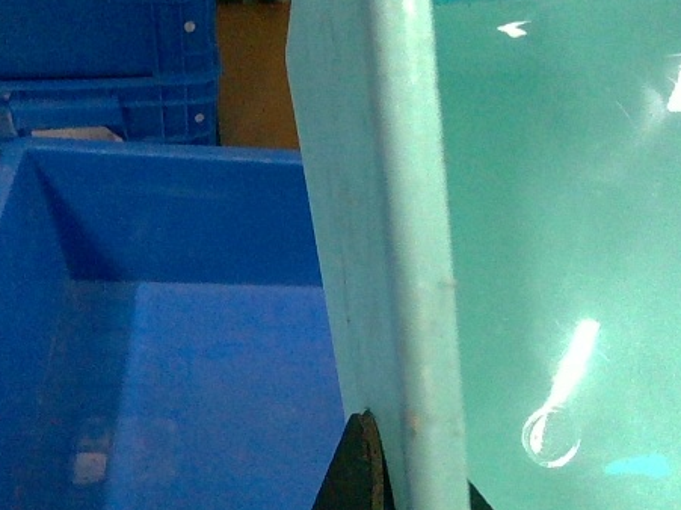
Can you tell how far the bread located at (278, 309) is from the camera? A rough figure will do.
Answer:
This photo doesn't show any bread.
Work out how far the spot at pixel (82, 331) is from the camera's viewpoint. A rough figure will do.
Answer:
approximately 0.58 metres
